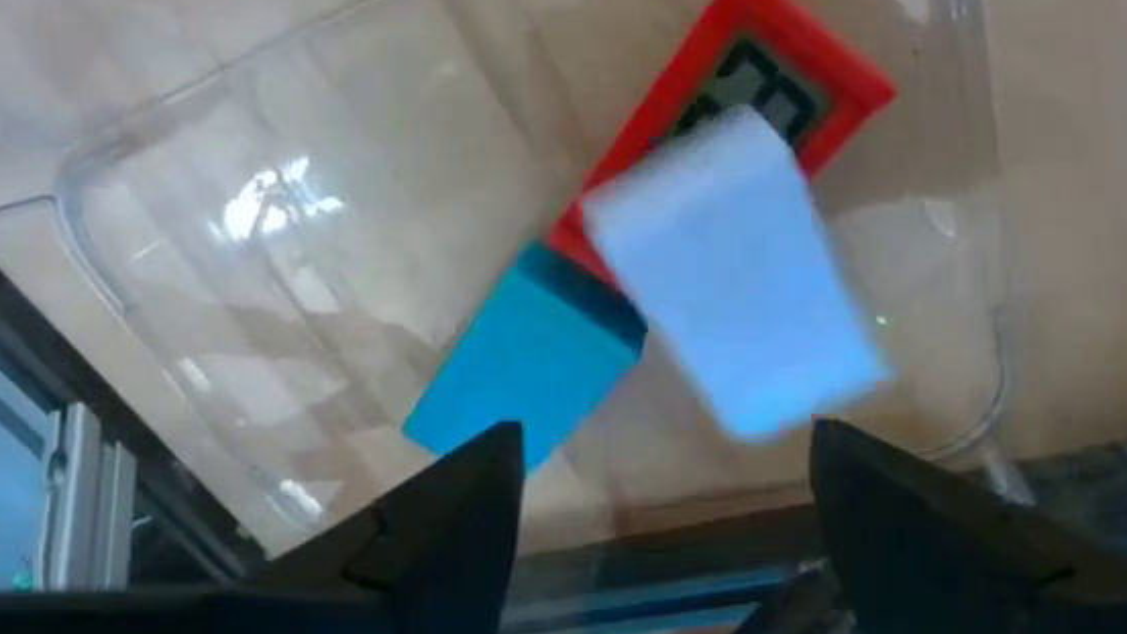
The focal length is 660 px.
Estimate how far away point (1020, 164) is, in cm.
13.1
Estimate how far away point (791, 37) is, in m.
0.110
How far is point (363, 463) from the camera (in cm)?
21.4
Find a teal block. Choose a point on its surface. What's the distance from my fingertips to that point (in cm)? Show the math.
Where the fingertips would meet: pixel (676, 448), depth ≈ 10.9 cm
Teal block: pixel (545, 353), depth ≈ 15.1 cm
Forward = object depth - fingertip depth = 15.1 - 10.9 = 4.2 cm
Right of the fingertips ≈ -2.6 cm
Down from the fingertips ≈ -1.4 cm
Straight-line distance = √(forward² + right² + down²) = √(4.2² + (-2.6)² + (-1.4)²) = 5.1 cm
